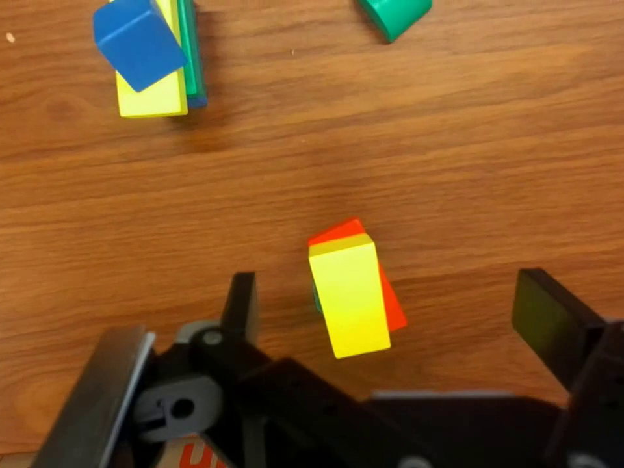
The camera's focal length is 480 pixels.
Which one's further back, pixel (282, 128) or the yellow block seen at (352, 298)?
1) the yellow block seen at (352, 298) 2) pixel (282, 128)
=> 2
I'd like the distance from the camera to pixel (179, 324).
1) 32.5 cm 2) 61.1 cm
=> 1
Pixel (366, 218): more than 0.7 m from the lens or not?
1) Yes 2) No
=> 2
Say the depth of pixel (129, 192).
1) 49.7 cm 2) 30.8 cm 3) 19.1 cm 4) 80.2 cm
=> 2
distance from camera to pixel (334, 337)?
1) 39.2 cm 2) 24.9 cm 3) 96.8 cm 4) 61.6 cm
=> 2
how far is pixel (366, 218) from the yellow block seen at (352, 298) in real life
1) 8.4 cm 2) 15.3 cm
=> 1
